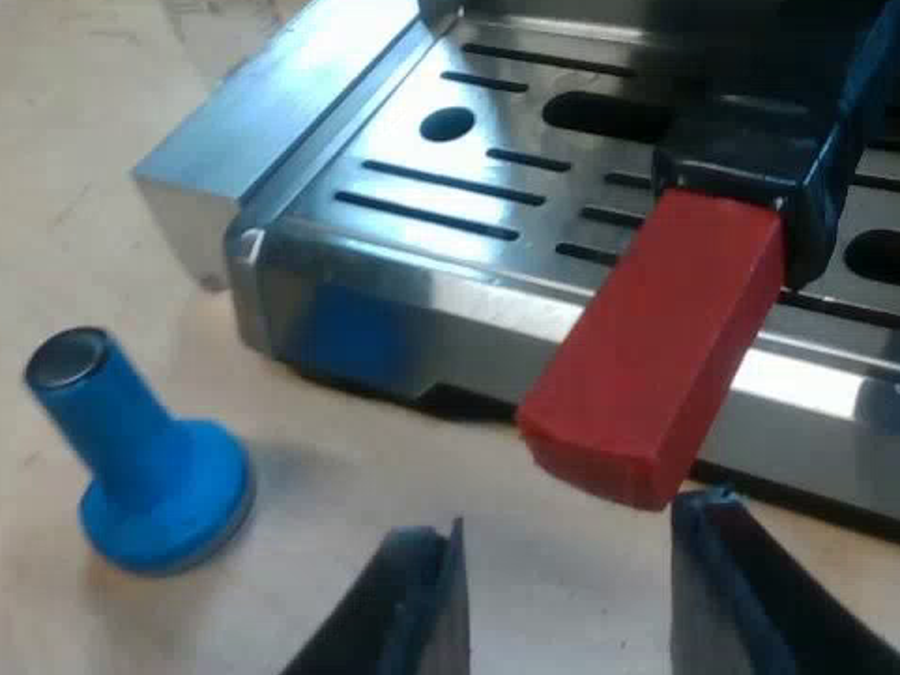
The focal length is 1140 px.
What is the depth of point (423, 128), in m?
0.37
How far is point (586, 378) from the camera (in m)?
0.15
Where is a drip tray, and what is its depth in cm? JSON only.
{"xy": [489, 184], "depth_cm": 34.2}
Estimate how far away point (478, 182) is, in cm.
34.4
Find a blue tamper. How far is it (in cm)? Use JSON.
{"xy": [133, 457], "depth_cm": 32.0}
